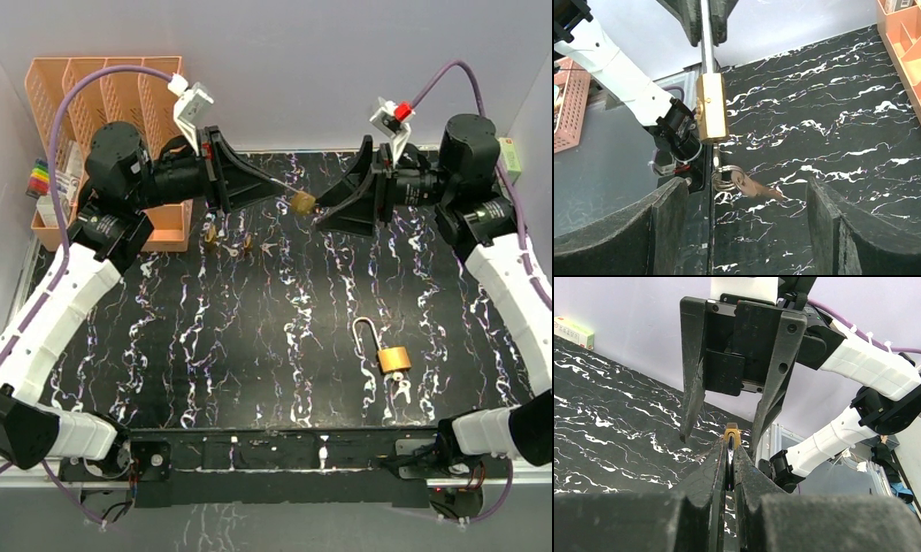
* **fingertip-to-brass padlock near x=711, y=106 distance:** 43 millimetres
